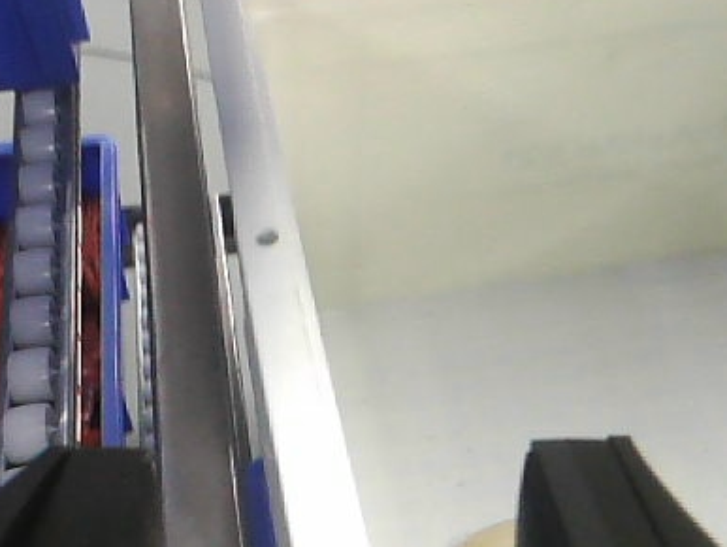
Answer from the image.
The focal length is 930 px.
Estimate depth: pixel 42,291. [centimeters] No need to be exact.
I'd say 55 centimeters.
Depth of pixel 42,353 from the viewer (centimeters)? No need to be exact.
52 centimeters from the camera.
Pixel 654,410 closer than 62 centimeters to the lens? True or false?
True
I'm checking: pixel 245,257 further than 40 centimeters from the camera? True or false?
False
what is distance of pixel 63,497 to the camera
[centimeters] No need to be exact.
That's 10 centimeters.
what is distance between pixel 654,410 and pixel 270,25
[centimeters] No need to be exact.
Looks like 27 centimeters.
